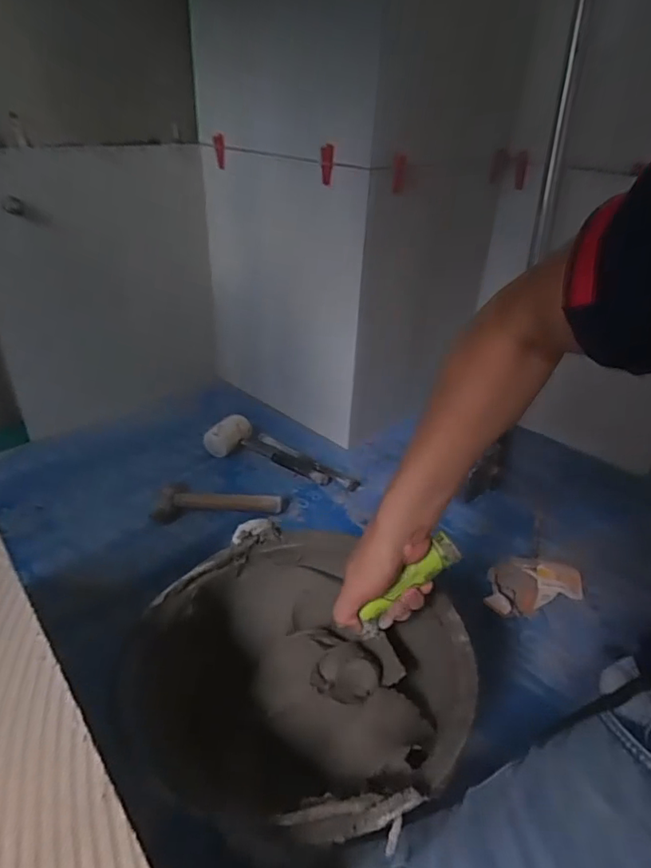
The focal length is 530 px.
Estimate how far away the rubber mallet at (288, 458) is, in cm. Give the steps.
Opposite edges: (202, 441), (360, 483)
True size parallel to the image plane ~ 36.4 cm
Size in the image = sqrt((360 - 202)**2 + (483 - 441)**2) = 163 px
Distance from the camera = focal length * true size / size in the image = 530 * 36.4 / 163 = 118.4 cm
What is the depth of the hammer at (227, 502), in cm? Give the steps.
Opposite edges: (153, 510), (287, 501)
True size parallel to the image plane ~ 26.9 cm
Size in the image = sqrt((287 - 153)**2 + (510 - 501)**2) = 134 px
Distance from the camera = focal length * true size / size in the image = 530 * 26.9 / 134 = 106.4 cm
